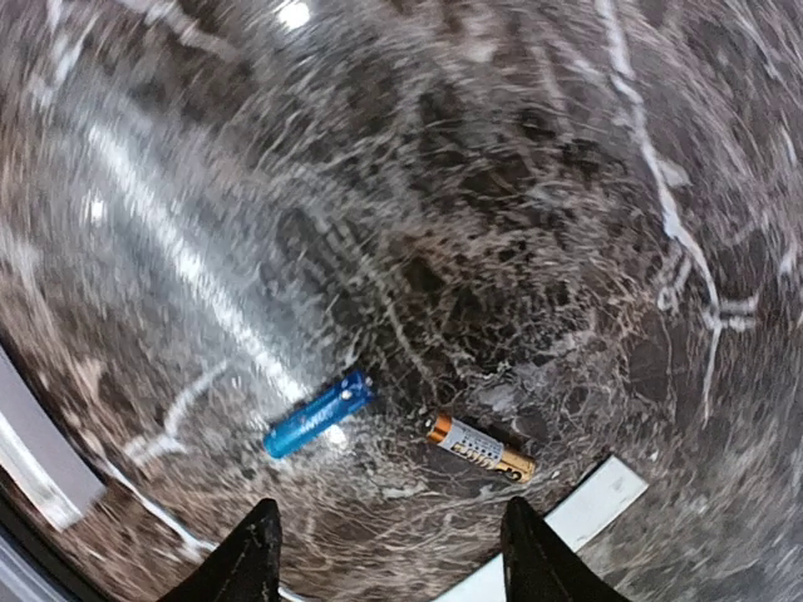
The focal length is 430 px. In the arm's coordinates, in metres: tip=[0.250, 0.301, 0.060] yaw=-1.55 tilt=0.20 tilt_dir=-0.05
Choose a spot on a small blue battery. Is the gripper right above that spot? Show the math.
Small blue battery: at (349, 394)
Where the gripper would land: (389, 424)
Gap right in the picture ≈ -0.013 m
Gap up in the picture ≈ 0.015 m
Picture right, in the arm's axes = (cos(yaw), sin(yaw)) = (cos(-1.55), sin(-1.55)) = (0.021, -1.000)
Picture up, in the arm's axes = (-sin(yaw), cos(yaw)) = (1.000, 0.021)
Move = gap right × picture right + gap up × picture up = -0.013 × (0.021, -1.000) + 0.015 × (1.000, 0.021) = (0.015, 0.013) m
Goal = tip + move = (0.250, 0.301) + (0.015, 0.013) = (0.265, 0.314) m
Length of the move = √(0.015² + 0.013²) = 0.01985 m
Lined up (within 0.02 m)? 0.01985 < 0.02, so yes
